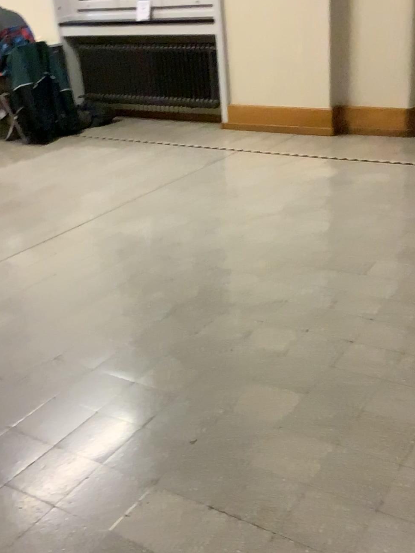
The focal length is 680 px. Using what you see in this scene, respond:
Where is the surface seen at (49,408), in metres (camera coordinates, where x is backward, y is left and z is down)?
(-2.37, 0.54, 0.46)

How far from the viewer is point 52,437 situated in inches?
87.3

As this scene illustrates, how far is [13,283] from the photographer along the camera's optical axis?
3429mm

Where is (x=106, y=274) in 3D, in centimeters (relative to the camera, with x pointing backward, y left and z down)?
(-343, 50, -1)

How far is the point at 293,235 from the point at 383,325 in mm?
1104

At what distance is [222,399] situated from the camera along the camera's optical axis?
91.8 inches

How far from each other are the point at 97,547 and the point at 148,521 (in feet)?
0.49

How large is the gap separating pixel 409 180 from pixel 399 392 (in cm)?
245

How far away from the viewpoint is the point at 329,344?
103 inches

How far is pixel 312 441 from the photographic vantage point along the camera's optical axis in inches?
82.1

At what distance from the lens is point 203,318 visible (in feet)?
9.49

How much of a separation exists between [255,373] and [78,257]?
1.55 m

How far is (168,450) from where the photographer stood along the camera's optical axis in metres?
2.10

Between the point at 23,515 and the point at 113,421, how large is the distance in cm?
46

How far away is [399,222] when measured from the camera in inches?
147

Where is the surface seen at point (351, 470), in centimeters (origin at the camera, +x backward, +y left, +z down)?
(-195, -42, 56)

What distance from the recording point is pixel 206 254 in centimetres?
355
